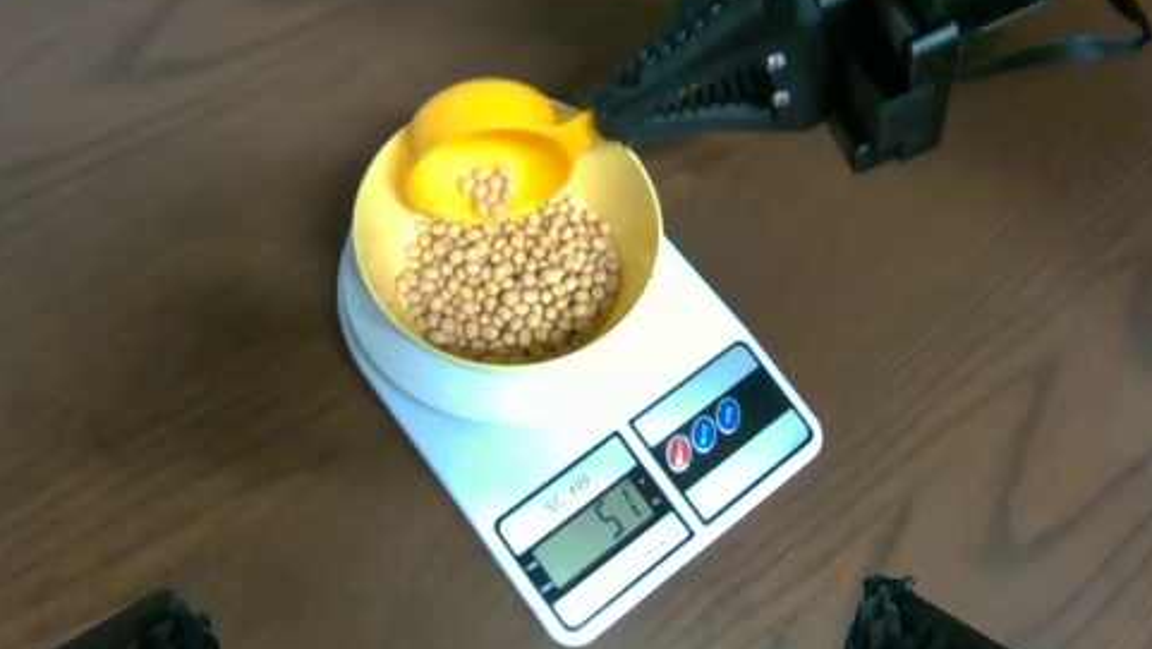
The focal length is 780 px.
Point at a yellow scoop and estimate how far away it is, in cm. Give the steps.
Position in the image: (489, 123)
Endpoints: (409, 140), (572, 162)
Apparent size = √((572 - 409)² + (162 - 140)²) = 164 px
Actual size ≈ 6.1 cm
Distance = focal length × actual size / apparent size = 780 × 6.1 / 164 = 29.0 cm
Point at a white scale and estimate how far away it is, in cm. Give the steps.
Position in the image: (607, 456)
Endpoints: (434, 468), (696, 271)
Apparent size = √((696 - 434)² + (468 - 271)²) = 328 px
Actual size ≈ 15.1 cm
Distance = focal length × actual size / apparent size = 780 × 15.1 / 328 = 35.9 cm
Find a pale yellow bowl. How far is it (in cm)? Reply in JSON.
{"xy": [611, 183], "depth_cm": 32.8}
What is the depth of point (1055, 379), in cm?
38.5
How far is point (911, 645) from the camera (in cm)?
8.6
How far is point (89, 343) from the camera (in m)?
0.362
